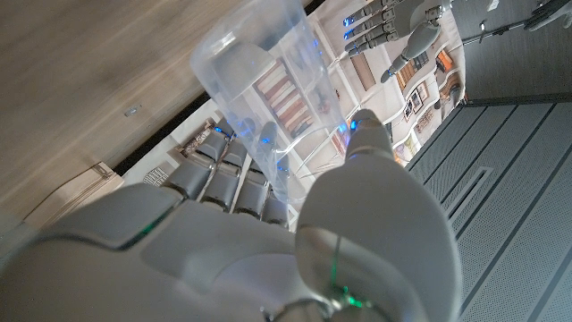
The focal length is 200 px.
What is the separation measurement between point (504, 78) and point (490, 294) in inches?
65.72

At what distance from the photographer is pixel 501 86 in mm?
1743

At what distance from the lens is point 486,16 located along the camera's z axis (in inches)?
60.30

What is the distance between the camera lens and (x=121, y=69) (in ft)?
0.444

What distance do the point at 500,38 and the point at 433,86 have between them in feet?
3.972

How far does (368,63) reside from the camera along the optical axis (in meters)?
0.838

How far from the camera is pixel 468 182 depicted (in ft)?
4.985

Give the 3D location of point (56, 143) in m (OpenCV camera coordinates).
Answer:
(-0.181, -0.016, 0.159)

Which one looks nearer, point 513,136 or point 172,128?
point 172,128

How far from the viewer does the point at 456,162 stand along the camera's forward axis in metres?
1.700

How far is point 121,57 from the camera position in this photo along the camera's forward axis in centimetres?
12.3

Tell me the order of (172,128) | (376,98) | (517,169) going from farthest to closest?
(517,169), (376,98), (172,128)

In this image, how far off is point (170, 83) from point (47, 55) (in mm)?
194

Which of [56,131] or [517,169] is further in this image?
[517,169]

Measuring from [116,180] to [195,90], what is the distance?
23.8cm

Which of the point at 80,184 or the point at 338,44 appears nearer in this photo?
the point at 80,184

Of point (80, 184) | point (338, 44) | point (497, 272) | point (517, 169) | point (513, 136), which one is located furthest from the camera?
point (513, 136)

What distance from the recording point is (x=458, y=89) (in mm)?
1085

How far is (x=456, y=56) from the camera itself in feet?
3.358

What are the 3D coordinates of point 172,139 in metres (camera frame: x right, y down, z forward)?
(-0.346, -0.075, 0.622)

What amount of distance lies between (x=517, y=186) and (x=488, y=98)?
0.991 metres

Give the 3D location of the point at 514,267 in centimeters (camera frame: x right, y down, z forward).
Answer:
(125.2, 50.9, 107.0)

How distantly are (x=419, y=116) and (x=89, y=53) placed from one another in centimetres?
125.4
